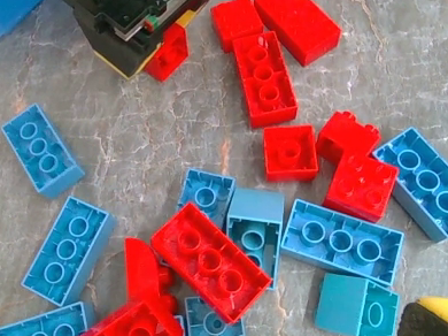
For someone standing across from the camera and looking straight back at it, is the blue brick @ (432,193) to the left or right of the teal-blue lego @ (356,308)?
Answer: Left
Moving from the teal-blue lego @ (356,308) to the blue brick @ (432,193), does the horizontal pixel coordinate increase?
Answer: Yes
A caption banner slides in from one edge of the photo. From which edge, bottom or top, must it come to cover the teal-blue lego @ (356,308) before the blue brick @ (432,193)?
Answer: Bottom
